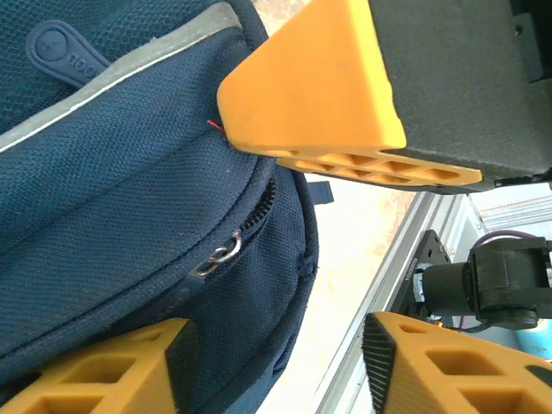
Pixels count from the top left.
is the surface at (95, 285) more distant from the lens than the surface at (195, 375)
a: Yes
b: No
b: No
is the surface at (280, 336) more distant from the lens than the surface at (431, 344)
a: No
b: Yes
b: Yes
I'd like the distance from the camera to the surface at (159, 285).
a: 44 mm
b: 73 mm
b: 73 mm
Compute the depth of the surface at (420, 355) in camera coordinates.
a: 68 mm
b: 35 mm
a: 68 mm
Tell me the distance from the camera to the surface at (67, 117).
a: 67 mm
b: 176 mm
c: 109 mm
a: 67 mm
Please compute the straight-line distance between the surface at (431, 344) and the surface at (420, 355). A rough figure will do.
5 mm.
